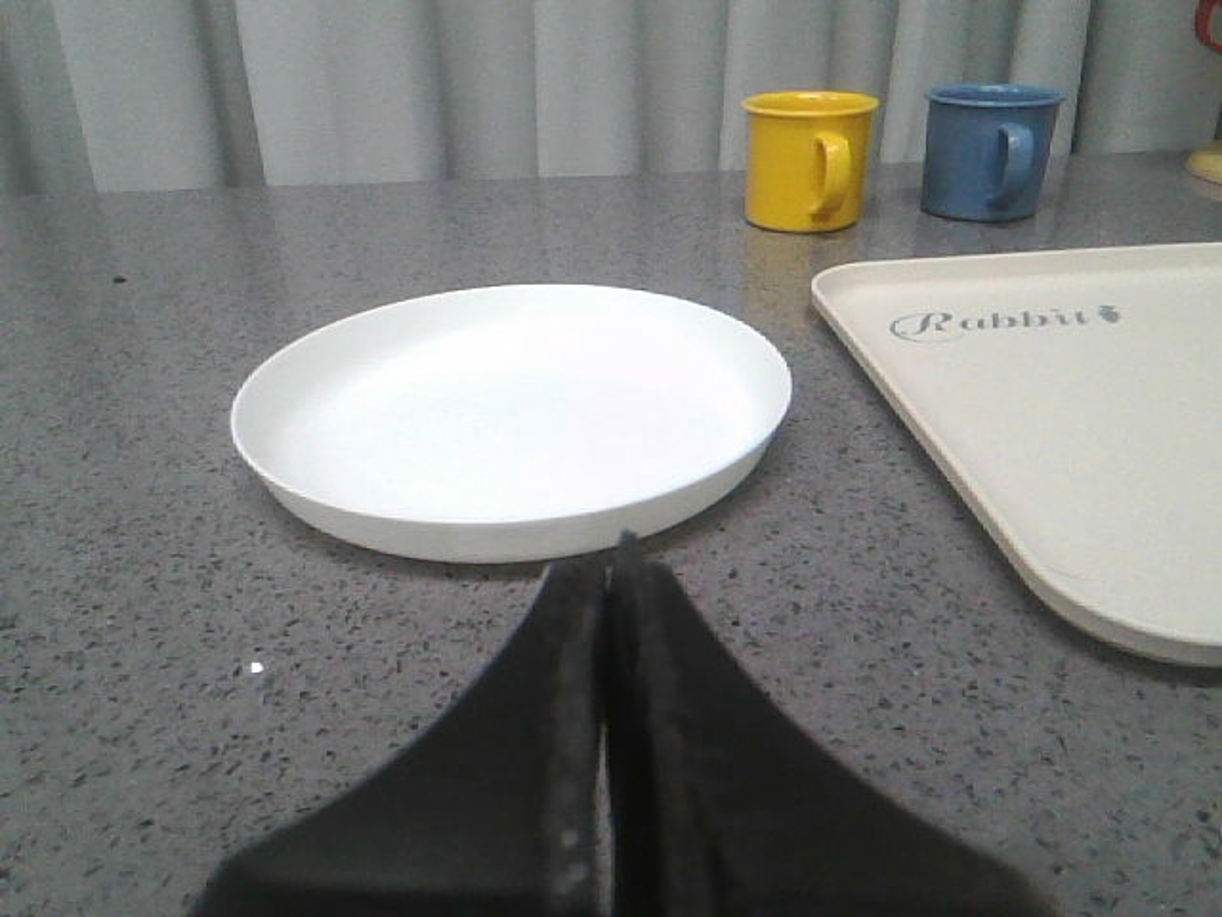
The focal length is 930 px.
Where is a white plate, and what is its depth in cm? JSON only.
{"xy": [499, 421], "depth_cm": 33.5}
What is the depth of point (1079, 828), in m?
0.176
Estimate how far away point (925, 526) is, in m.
0.268
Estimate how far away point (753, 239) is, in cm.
54.4
